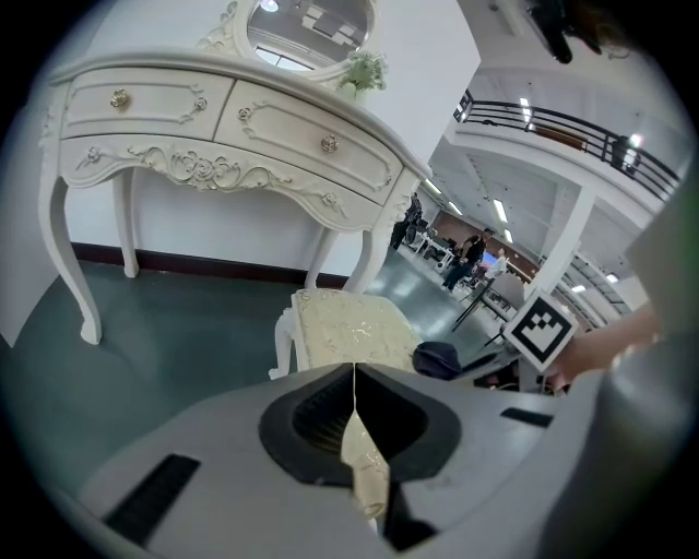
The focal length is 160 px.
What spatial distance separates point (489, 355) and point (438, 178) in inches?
225.21

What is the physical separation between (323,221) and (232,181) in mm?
204

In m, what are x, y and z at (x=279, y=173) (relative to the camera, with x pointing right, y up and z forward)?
(-0.137, 0.205, 0.266)

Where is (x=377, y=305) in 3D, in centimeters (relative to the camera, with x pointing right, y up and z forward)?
(5.8, -5.6, 35.9)

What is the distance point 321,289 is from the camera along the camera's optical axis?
321 mm

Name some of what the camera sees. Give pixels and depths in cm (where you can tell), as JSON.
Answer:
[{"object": "cloth", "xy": [437, 356], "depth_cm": 22.6}, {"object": "white carved dressing table", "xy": [217, 130]}, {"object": "seat", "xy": [350, 326], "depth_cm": 26.2}]

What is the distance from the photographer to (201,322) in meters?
0.520

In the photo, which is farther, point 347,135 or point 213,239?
point 213,239

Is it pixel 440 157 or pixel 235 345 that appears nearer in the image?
pixel 235 345

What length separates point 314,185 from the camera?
0.302 metres

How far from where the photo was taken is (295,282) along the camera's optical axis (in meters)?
0.971

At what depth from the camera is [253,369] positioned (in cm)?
50.1

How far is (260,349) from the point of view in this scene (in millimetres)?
575

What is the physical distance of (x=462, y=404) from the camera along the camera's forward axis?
0.047 metres

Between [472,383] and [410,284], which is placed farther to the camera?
[410,284]

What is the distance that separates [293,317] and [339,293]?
0.332 feet

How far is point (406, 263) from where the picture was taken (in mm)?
2935

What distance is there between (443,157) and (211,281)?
4946mm
